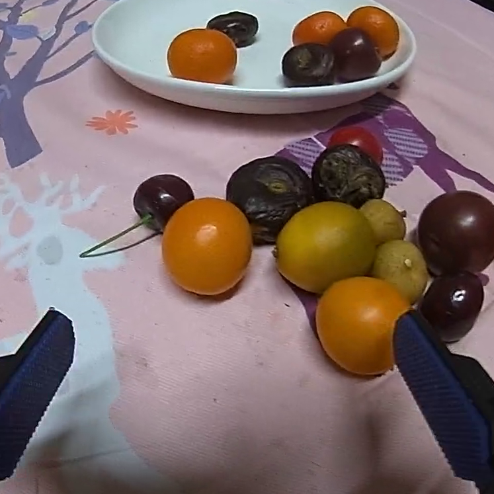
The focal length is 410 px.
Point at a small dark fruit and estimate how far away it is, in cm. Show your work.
Position in the image: (305, 63)
Edges: (281, 66), (335, 63)
Size in the image = √((335 − 281)² + (66 − 63)²) = 54 px
Real size ≈ 3.5 cm
Distance = focal length × real size ÷ size in the image = 410 × 3.5 ÷ 54 = 26.6 cm
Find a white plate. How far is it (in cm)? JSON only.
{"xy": [133, 33], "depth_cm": 32.0}
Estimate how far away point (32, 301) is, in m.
0.164
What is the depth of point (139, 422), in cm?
13.1
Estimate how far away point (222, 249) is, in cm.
15.1
